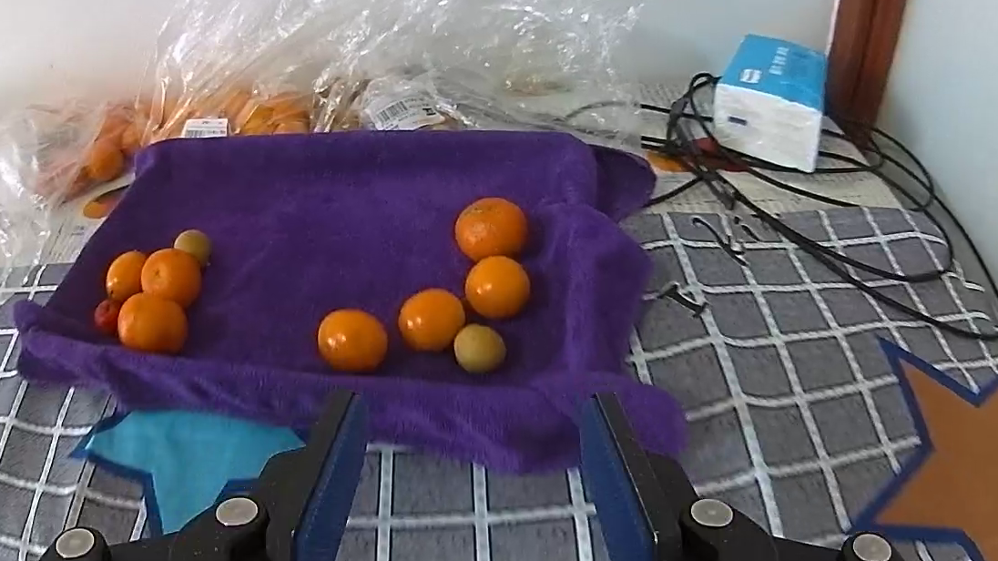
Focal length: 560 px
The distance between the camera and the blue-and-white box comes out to 375 mm.
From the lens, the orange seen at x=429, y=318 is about 277 mm away.
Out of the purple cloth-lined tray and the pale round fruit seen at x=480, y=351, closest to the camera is the pale round fruit.
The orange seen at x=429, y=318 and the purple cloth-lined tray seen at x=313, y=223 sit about 138 mm from each other.
